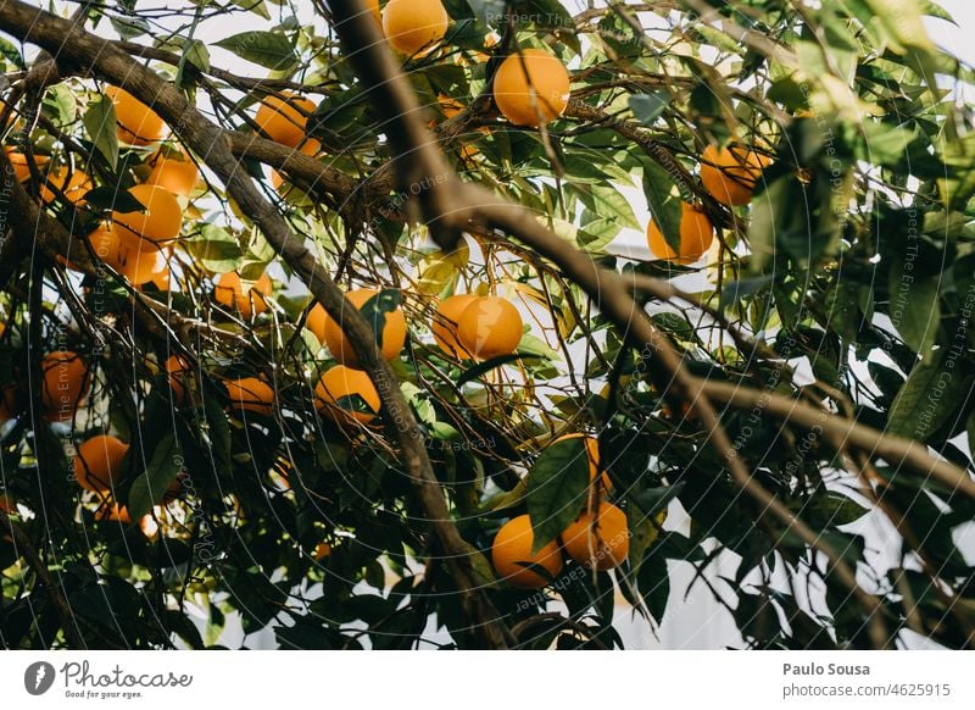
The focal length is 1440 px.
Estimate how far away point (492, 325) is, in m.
1.435
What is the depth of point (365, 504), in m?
1.563
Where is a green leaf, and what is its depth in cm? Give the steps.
Pixel: (557, 489)
Edge pixels: (538, 550), (573, 438)
Apparent size = √((573 − 538)² + (550 − 438)²) = 117 px
True size ≈ 11.0 cm
Distance = focal length × true size ÷ apparent size = 1440 × 11.0 ÷ 117 = 135.4 cm
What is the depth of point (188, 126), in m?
1.426
